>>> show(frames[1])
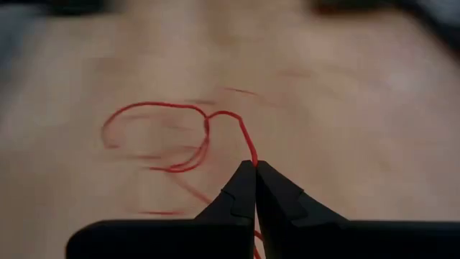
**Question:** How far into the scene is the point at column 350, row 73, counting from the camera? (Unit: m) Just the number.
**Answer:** 0.362

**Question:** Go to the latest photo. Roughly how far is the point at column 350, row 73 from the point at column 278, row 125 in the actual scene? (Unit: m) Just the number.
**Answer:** 0.155

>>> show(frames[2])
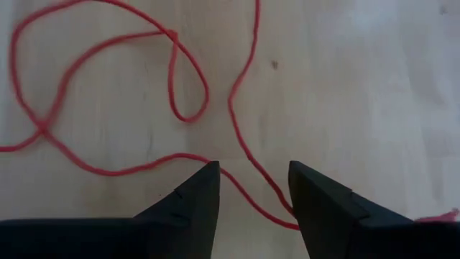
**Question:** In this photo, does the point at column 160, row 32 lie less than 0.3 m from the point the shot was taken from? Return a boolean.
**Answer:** True

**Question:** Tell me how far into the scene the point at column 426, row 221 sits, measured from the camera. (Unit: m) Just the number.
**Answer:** 0.161

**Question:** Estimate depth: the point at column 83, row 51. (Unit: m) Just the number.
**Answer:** 0.124

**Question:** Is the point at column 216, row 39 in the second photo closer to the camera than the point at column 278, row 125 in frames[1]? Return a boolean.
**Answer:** True

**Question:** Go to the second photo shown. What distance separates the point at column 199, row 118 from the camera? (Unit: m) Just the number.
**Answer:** 0.134

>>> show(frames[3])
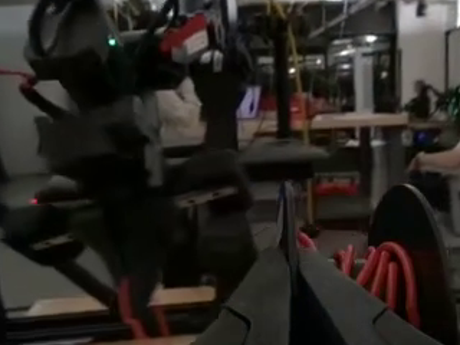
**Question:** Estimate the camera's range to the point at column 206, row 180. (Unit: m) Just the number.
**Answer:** 0.340

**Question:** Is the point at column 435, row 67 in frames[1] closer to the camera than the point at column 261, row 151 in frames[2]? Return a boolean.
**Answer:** False

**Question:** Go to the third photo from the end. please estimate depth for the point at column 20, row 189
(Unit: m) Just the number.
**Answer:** 0.277

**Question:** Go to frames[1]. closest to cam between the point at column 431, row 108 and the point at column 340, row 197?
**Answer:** point at column 340, row 197

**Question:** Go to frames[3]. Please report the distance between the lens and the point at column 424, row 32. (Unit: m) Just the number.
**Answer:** 5.228

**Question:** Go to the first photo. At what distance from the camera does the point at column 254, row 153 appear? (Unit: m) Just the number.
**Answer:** 0.290

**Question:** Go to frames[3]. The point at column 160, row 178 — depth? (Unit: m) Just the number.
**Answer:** 0.356

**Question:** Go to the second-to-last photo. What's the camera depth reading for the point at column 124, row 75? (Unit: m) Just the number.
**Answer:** 0.127

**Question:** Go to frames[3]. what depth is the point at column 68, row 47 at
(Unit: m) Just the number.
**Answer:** 0.332

